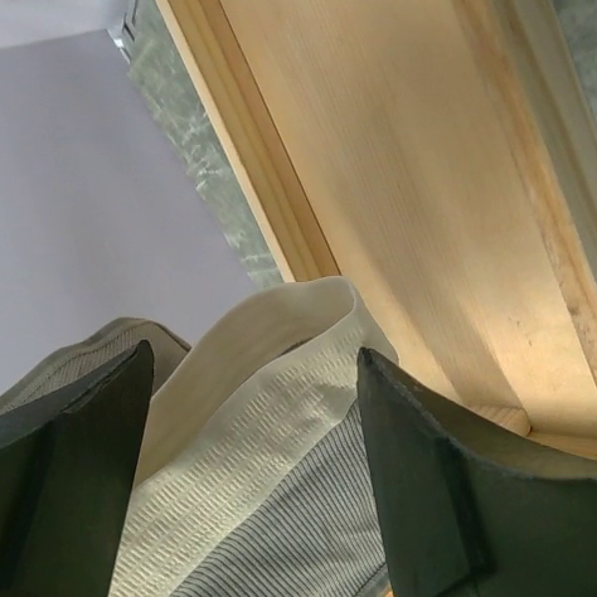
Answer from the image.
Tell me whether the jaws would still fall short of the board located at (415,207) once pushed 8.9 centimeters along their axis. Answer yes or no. Yes.
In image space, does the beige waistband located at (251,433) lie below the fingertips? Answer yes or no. Yes.
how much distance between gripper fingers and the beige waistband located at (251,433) 2.8 centimeters.
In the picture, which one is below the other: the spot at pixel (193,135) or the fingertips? The fingertips.
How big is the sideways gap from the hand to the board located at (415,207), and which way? 9.9 centimeters to the right.
